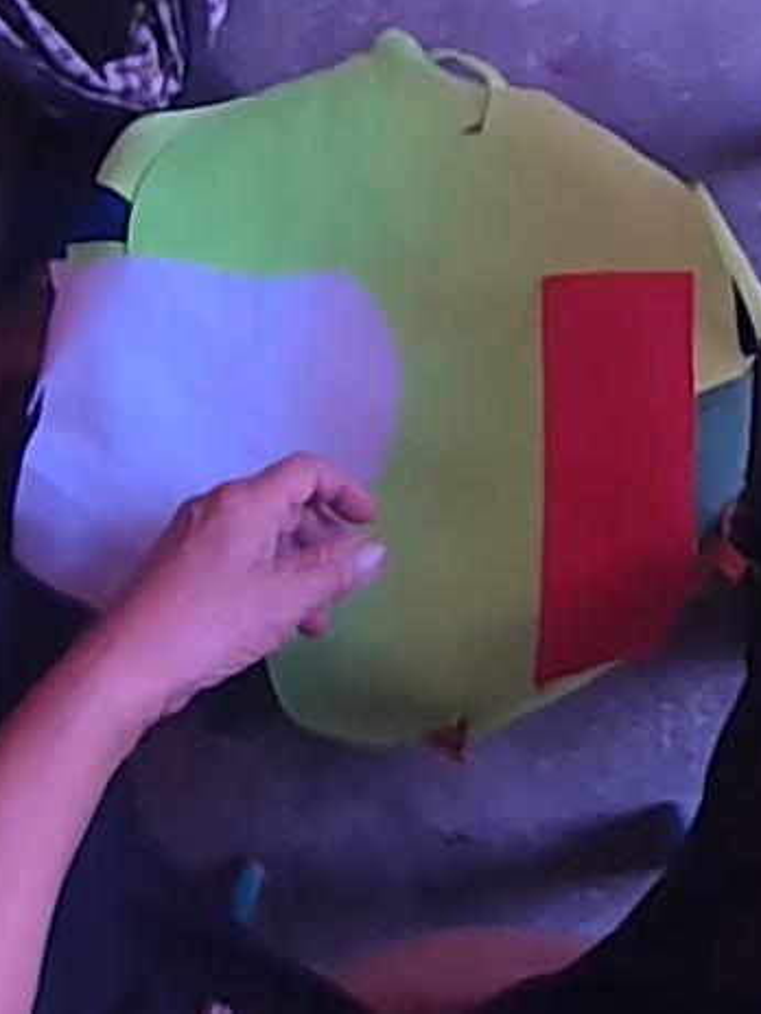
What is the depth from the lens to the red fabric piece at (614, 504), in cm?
55.7
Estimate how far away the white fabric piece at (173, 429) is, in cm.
56.7
